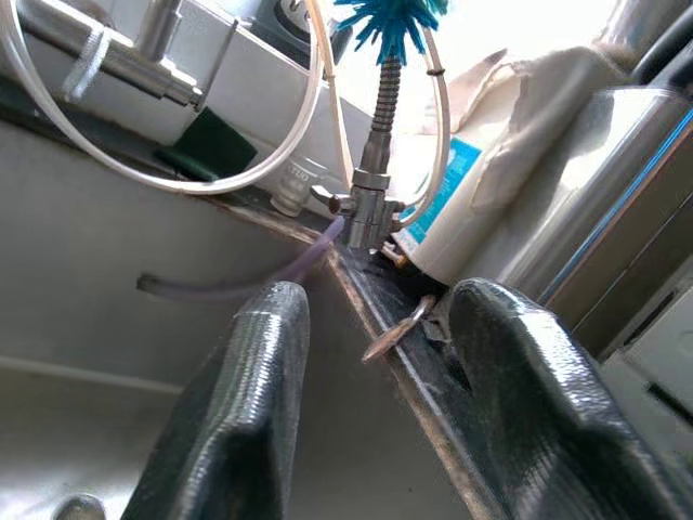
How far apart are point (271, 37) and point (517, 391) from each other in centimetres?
44.0

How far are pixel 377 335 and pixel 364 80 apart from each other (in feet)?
0.943

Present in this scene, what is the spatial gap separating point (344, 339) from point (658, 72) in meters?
0.306

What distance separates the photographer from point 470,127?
1.387 ft

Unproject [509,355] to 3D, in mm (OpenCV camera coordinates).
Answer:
(27, 16, 72)

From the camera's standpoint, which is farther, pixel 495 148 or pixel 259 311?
pixel 495 148

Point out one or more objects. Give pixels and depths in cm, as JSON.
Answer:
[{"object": "white container", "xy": [455, 202], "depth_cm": 38.8}]

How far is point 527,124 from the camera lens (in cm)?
35.7

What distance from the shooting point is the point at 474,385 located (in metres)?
0.088

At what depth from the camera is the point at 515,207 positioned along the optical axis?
359mm

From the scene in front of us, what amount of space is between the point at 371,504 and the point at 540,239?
8.46 inches

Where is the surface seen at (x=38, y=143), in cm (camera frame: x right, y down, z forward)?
(-23.5, -8.7, 32.3)

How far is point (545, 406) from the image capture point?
0.199 ft

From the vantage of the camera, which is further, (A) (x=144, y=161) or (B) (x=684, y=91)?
(A) (x=144, y=161)

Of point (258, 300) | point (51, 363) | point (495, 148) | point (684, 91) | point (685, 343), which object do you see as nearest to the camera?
point (258, 300)

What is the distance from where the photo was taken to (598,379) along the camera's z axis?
61 millimetres

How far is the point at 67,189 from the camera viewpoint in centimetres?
34.5

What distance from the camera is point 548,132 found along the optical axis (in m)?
0.350
